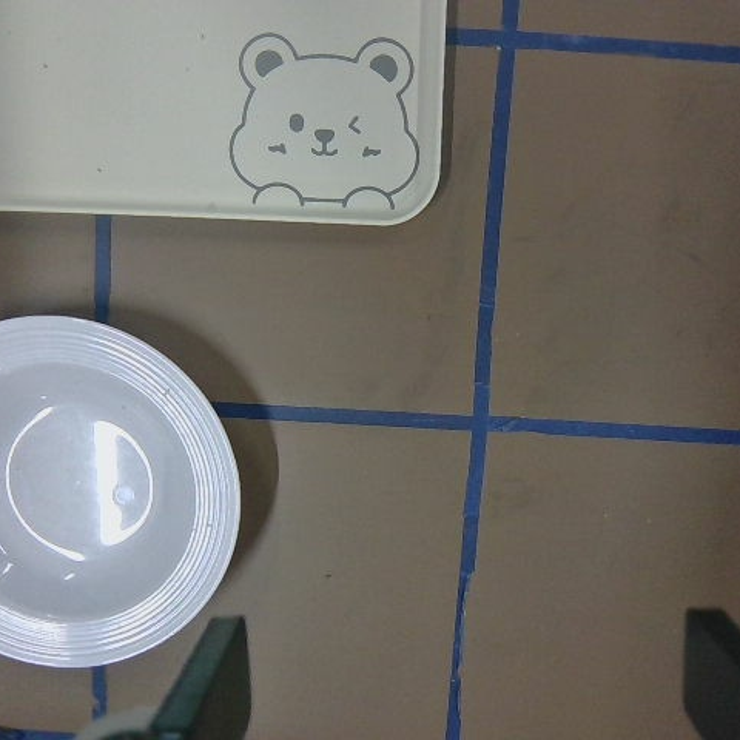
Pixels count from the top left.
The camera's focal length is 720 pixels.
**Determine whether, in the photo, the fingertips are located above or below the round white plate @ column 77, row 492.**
below

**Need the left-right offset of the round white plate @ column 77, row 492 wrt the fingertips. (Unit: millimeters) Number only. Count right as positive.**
-229

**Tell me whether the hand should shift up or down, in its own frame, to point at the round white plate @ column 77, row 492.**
down

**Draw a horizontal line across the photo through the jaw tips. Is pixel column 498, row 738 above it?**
no

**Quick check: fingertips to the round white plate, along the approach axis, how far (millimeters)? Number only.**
302

